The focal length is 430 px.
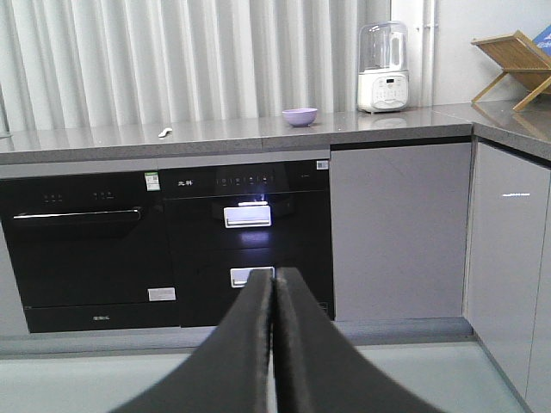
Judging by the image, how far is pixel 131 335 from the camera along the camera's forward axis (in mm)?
1648

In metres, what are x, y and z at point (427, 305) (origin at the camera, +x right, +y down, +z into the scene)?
(0.555, 0.410, 1.568)

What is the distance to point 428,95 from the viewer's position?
6.314ft

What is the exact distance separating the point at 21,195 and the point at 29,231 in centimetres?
13.0

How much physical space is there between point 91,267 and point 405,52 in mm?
1471

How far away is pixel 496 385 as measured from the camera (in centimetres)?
136.0

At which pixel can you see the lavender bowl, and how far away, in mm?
[300,116], 1525 mm

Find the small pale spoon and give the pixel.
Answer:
(164,132)

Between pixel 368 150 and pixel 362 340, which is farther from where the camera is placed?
pixel 362 340

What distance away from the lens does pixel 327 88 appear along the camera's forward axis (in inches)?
77.40

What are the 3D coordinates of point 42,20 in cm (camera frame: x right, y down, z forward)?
(-105.5, -78.5, 195.2)

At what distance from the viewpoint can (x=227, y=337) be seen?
81 mm

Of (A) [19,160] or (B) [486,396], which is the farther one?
(A) [19,160]

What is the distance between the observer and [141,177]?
4.789ft

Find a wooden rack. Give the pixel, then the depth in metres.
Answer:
[516, 60], 1.656 metres

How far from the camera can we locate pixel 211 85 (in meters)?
2.016

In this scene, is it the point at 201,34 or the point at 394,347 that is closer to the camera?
the point at 394,347

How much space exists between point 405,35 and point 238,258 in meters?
1.102

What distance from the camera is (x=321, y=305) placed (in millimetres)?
1588

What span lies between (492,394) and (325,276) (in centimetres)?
62.3

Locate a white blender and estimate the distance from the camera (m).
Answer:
(383,70), 1.776 m
